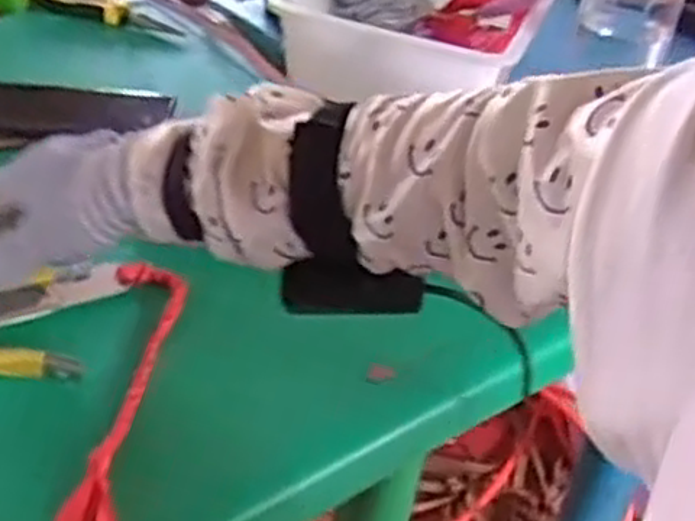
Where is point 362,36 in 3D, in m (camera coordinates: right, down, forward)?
(0.012, -0.175, 0.766)

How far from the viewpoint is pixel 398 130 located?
0.410 m

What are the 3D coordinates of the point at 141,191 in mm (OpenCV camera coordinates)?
(-98, -33, 465)

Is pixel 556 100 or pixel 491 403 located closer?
pixel 556 100

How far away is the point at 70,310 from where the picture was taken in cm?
61.1

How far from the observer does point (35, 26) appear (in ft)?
3.090

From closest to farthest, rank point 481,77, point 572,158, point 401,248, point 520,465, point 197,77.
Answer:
point 572,158 < point 401,248 < point 481,77 < point 197,77 < point 520,465

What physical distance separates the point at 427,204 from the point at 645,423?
16.0 cm

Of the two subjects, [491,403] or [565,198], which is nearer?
[565,198]

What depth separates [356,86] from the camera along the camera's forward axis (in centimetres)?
79.3

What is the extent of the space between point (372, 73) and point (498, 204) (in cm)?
40.7

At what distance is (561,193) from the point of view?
1.134 feet

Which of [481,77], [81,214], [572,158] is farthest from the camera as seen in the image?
[481,77]

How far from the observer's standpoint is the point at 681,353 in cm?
25.8

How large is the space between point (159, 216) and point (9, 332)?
160 mm

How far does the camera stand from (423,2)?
92.6cm

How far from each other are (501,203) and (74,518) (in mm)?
263

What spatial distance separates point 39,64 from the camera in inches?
34.94

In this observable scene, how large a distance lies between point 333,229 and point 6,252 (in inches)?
7.24

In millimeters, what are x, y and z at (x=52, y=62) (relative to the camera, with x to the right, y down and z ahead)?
(-270, -181, 891)

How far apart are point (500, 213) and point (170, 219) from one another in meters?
0.170

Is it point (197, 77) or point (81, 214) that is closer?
point (81, 214)

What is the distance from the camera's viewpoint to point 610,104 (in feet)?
1.102
